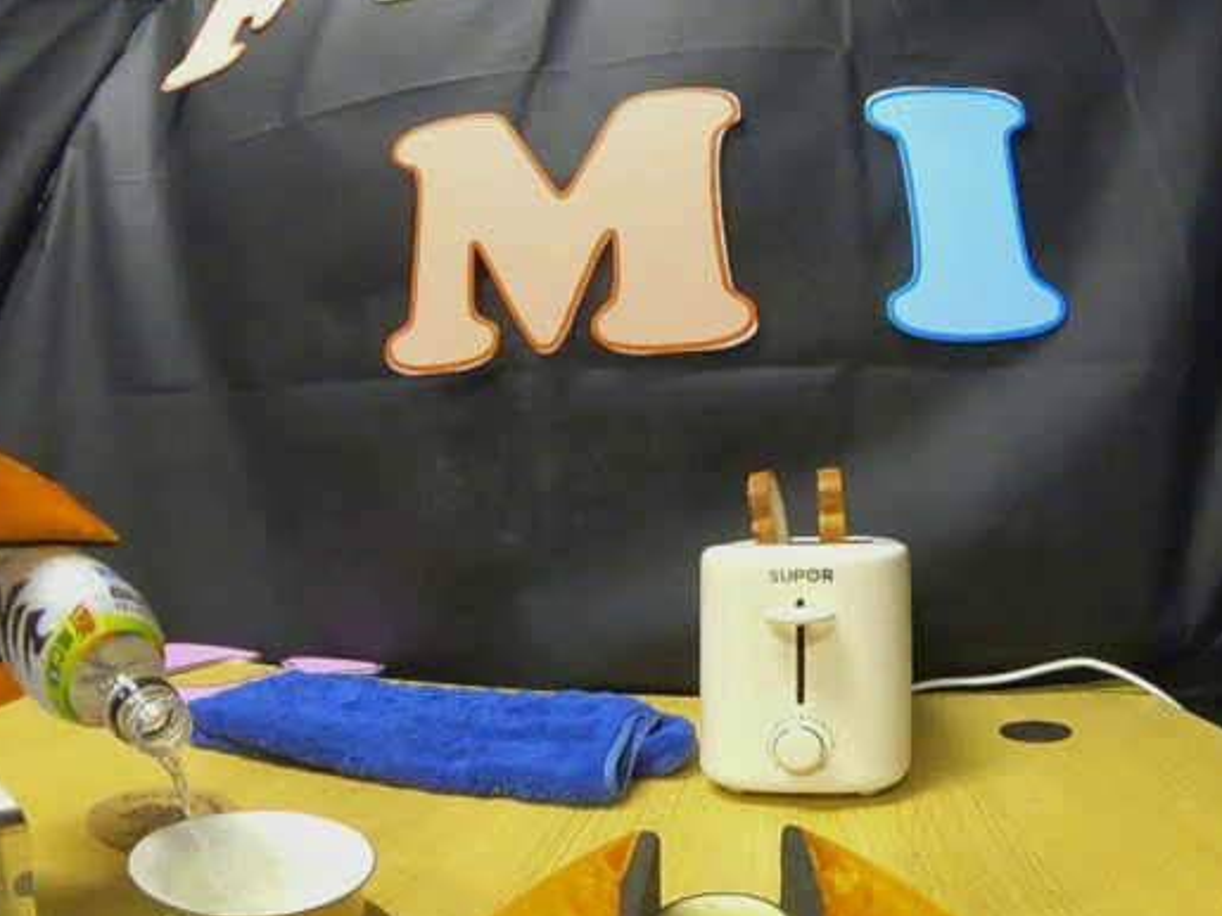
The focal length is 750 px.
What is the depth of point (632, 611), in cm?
76.6
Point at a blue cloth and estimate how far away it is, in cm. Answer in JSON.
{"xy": [558, 748], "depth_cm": 46.4}
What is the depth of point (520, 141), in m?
0.745
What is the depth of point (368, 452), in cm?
79.7
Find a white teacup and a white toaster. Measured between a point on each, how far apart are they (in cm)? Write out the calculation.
White teacup: at (252, 874), depth ~ 20.3 cm
White toaster: at (800, 601), depth ~ 42.8 cm
Offset in the image plane ~ 23.2 cm
Depth offset = 42.8 - 20.3 = 22.5 cm
Total distance = sqrt(offset in the image plane**2 + depth offset**2) = sqrt(23.2**2 + 22.5**2) = 32.3 cm
